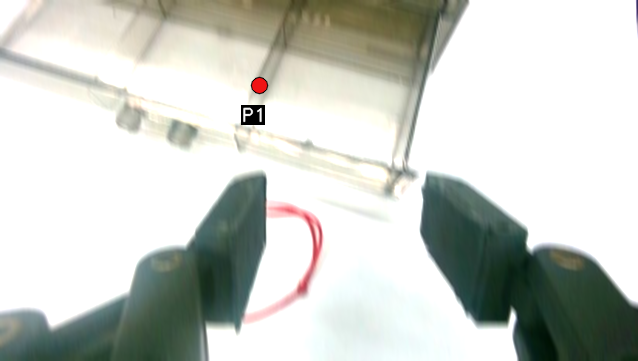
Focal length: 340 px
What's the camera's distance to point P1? That's 17.7 cm.
